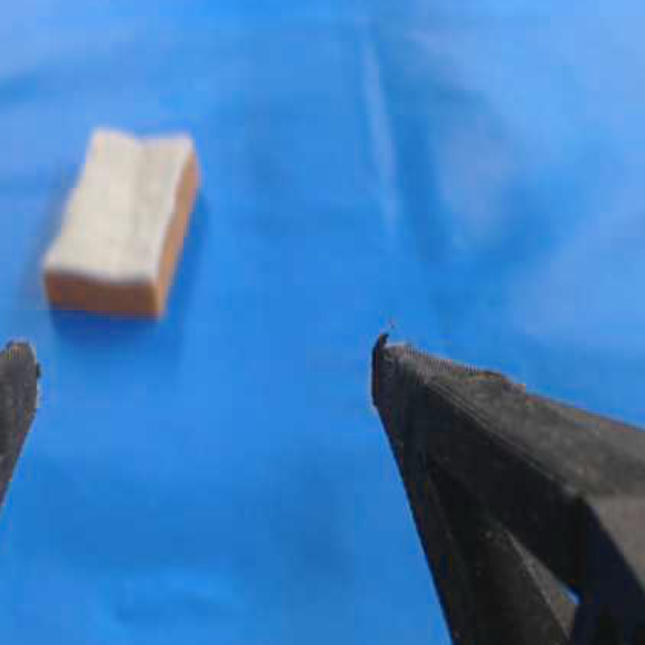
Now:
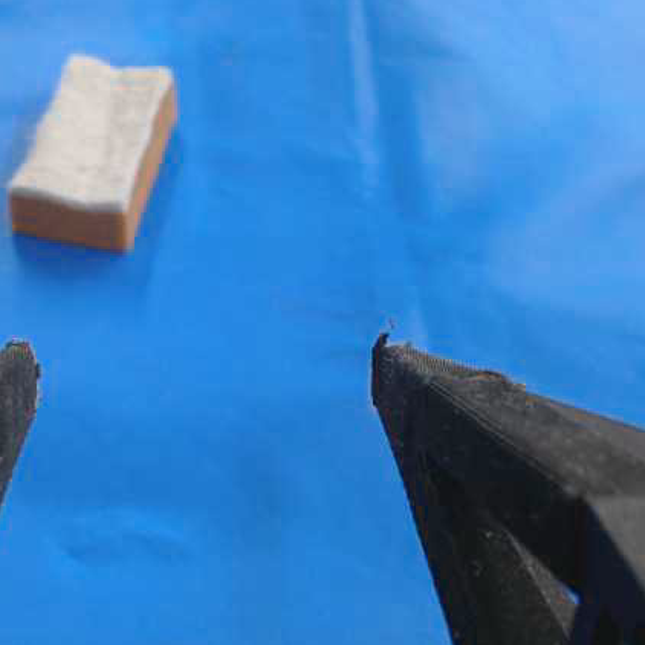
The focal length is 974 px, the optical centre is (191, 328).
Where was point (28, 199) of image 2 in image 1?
[61, 276]
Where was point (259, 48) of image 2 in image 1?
[276, 105]
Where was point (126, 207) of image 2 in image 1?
[154, 277]
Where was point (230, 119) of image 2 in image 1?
[251, 180]
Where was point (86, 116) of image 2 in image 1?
[112, 191]
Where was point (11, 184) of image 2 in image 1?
[44, 261]
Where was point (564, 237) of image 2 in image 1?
[583, 276]
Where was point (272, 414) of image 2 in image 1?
[305, 472]
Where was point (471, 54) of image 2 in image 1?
[484, 95]
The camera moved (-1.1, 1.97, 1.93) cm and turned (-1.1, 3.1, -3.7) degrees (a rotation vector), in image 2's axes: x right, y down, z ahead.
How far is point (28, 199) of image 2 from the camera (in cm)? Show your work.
Same point in image 1: (61, 276)
Lens distortion: small
With the camera's turn undone = (61, 276) rotated by (1.1, -3.1, 3.7) degrees = (11, 247)
Disparity in y = 247 - 199 = 48 px
Pixels from centre = 247 - 328 = -81 px
Depth = (focal length * move down - pixels from centre * move ahead) / disparity = (974 * 1.97 - (-81) * 1.93) / 48 = (1918.78 - (-156.33)) / 48 = 2075.11 / 48 = 43.2 cm
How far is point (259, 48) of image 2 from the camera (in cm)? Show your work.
Same point in image 1: (276, 105)
Lens distortion: small
With the camera's turn undone = (276, 105) rotated by (1.1, -3.1, 3.7) degrees = (238, 90)
Disparity in y = 90 - 48 = 42 px
Pixels from centre = 90 - 328 = -238 px
Depth = (focal length * move down - pixels from centre * move ahead) / disparity = (974 * 1.97 - (-238) * 1.93) / 42 = (1918.78 - (-459.34)) / 42 = 2378.12 / 42 = 56.6 cm
